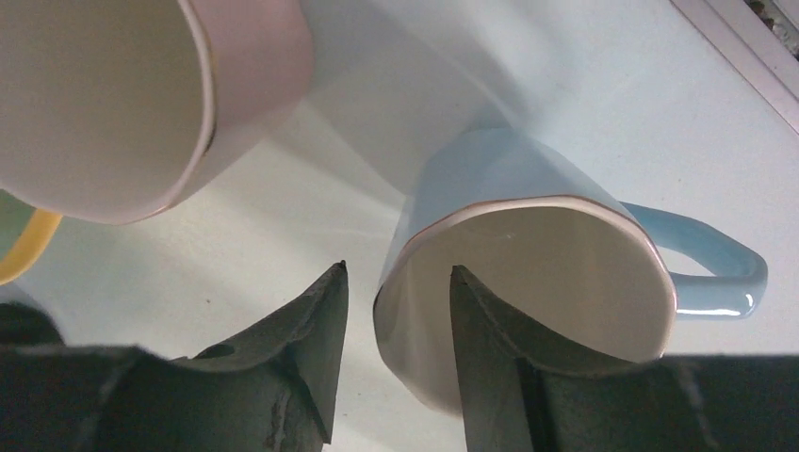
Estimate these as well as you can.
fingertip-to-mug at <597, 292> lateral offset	right 6.9 cm
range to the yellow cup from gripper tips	17.7 cm
